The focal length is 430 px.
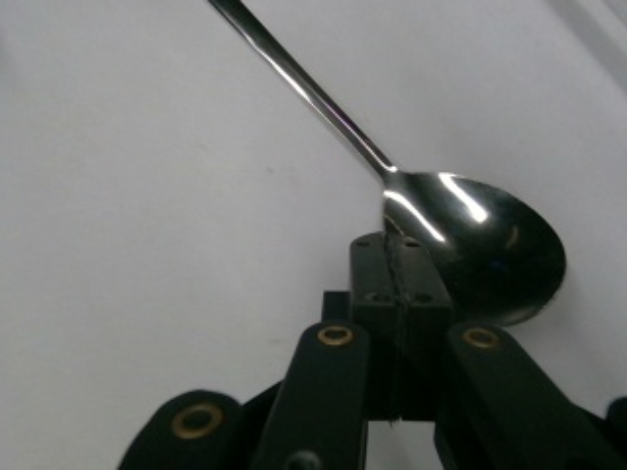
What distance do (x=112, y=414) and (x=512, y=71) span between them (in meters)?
0.15

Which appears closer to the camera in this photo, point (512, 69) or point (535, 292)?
point (535, 292)

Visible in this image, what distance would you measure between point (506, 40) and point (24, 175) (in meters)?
0.15

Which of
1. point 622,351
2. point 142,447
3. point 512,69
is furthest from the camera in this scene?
point 512,69

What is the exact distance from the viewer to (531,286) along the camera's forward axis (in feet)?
0.27

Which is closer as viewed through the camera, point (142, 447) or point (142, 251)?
point (142, 447)

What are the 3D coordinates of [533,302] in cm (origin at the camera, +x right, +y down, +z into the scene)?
(4.5, 1.4, 8.5)

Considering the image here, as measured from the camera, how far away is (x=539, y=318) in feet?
0.36

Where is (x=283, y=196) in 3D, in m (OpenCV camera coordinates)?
(-0.009, -0.011, 0.124)

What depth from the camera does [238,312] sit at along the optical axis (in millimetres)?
117

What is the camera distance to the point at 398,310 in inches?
2.75

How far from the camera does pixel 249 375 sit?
0.11 metres

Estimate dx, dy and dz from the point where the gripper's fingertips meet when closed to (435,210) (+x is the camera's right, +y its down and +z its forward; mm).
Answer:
(11, -12, -18)

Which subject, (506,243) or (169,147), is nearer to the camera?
(506,243)

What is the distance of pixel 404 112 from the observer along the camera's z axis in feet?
0.42

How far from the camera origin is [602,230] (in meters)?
0.11

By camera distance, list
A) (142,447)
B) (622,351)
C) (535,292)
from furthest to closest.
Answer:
(622,351), (535,292), (142,447)

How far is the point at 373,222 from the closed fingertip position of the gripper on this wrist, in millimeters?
11

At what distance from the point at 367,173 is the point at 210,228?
48 mm

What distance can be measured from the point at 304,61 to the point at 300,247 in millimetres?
60

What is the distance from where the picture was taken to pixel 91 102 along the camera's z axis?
0.452 ft

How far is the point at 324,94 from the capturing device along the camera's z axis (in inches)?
5.15

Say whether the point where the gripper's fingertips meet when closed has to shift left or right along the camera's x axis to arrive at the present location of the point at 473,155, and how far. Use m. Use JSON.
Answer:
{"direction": "right", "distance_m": 0.030}

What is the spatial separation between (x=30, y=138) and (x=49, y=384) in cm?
7.5

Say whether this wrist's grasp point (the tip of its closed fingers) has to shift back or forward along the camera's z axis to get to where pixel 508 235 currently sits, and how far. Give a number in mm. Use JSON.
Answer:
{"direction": "back", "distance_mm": 26}

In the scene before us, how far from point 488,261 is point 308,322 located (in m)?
0.05

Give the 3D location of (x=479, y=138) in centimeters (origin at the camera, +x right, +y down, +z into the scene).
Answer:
(4.9, -2.9, 12.3)
